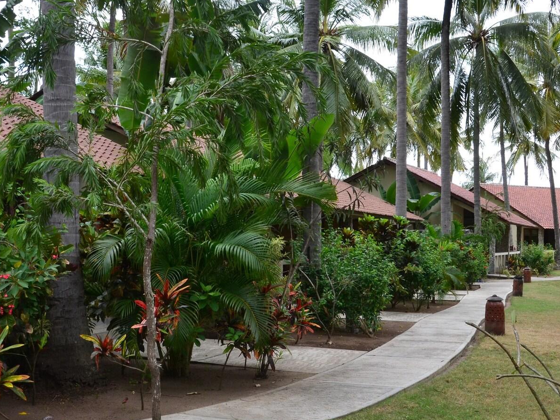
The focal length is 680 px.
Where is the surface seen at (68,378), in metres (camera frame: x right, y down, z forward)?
(-2.23, 1.78, 7.01)

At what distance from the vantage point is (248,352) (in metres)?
8.19

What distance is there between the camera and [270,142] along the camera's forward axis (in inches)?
339

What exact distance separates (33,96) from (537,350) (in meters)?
12.7

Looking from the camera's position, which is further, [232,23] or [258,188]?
[258,188]

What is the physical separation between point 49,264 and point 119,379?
6.91 ft

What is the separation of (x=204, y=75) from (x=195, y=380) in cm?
441

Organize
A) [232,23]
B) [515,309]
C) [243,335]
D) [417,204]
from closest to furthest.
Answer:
[232,23] → [243,335] → [515,309] → [417,204]

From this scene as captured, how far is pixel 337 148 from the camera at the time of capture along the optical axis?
15.1m

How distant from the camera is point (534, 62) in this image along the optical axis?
93.0 feet

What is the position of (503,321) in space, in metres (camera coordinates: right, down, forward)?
(4.15, 2.06, 12.46)

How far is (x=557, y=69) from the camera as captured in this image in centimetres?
2936

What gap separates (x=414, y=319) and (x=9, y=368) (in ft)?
34.3

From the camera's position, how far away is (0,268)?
6419 mm

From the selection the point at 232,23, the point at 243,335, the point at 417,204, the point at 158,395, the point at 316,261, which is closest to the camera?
the point at 158,395

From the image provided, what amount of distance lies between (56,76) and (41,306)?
2.31m

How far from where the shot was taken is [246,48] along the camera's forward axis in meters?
5.28

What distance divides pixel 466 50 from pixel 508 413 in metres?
23.0

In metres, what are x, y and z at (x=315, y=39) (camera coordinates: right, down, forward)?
(0.64, -3.08, 12.37)

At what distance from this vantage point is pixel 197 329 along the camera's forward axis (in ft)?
24.5

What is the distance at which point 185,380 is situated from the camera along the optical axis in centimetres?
837

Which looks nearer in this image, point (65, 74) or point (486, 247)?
point (65, 74)
